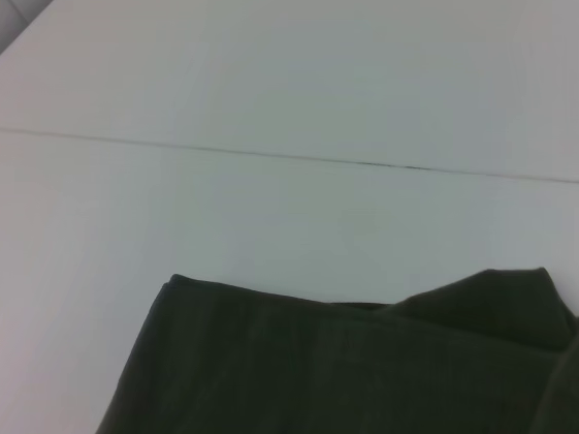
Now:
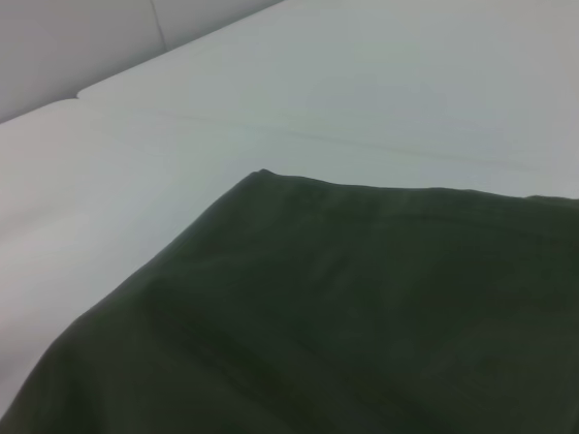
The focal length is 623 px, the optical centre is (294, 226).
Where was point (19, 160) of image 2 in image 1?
out of view
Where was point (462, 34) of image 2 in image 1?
out of view
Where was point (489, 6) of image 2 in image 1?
out of view
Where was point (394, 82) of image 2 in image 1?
[289, 39]
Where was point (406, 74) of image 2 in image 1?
[299, 24]
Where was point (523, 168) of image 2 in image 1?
[460, 173]
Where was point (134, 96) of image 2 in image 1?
[5, 112]
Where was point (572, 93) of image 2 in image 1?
[490, 28]
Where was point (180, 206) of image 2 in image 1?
[97, 298]
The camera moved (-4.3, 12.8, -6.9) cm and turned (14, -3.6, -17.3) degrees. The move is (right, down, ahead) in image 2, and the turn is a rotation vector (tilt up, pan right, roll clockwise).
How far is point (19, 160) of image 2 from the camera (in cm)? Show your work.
In image 1: out of view, so can't triangulate
Depth by eye: about 66.6 cm
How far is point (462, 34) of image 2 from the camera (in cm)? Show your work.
In image 1: out of view, so can't triangulate
Depth by eye: about 71.7 cm
